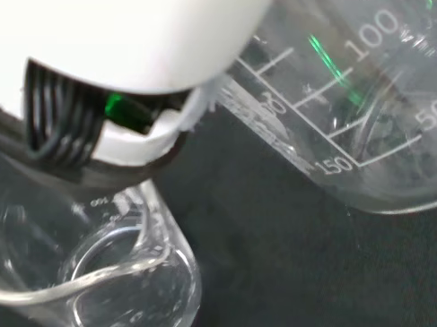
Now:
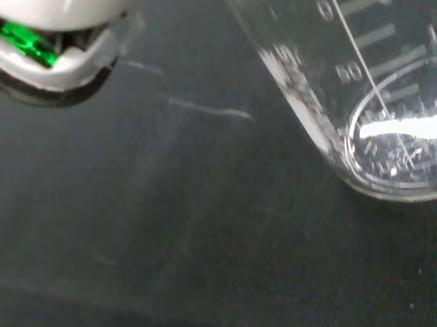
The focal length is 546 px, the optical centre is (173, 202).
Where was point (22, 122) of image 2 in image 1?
out of view
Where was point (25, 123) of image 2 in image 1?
out of view
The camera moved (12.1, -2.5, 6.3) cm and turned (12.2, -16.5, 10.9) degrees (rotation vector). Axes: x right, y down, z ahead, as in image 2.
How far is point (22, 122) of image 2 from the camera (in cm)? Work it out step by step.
Same point in image 1: out of view, so can't triangulate
Estimated depth ≈ 36.0 cm
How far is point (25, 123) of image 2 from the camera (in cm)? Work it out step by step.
Same point in image 1: out of view, so can't triangulate
Estimated depth ≈ 35.6 cm
